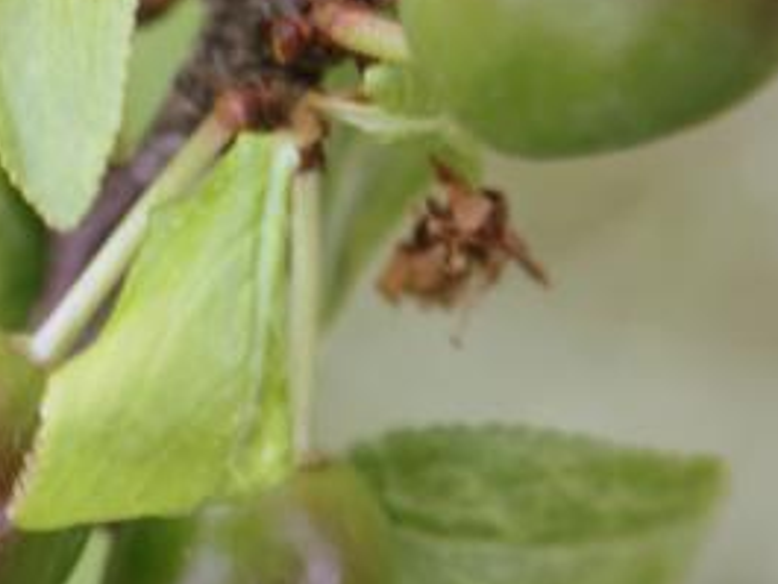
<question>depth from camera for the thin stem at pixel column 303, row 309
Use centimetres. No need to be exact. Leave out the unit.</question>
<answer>24</answer>
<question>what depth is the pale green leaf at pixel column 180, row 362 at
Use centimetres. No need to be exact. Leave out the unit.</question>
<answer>22</answer>
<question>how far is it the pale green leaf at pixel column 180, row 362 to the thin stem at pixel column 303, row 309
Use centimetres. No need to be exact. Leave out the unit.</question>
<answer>2</answer>
